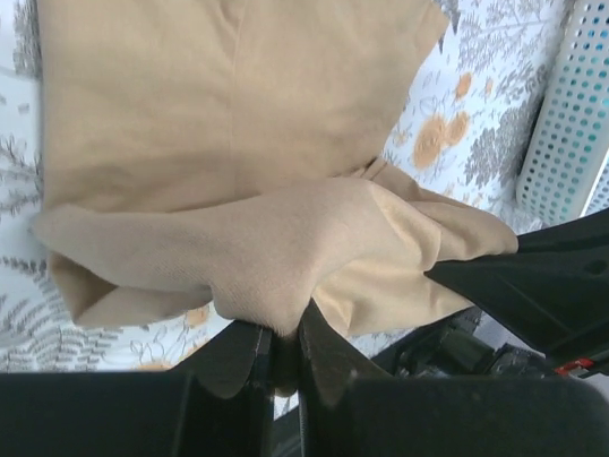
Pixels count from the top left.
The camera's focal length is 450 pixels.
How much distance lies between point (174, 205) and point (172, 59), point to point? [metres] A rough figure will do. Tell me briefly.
Roughly 0.07 meters.

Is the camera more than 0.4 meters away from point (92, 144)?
no

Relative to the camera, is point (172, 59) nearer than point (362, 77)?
yes

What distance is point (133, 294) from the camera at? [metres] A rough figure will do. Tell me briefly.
The camera is 0.18 meters from point (133, 294).

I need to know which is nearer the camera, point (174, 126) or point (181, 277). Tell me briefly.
Going with point (181, 277).

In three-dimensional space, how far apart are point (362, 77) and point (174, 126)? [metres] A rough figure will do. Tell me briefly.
They're about 0.13 meters apart.

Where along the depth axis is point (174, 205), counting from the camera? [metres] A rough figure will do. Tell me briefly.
About 0.22 meters.

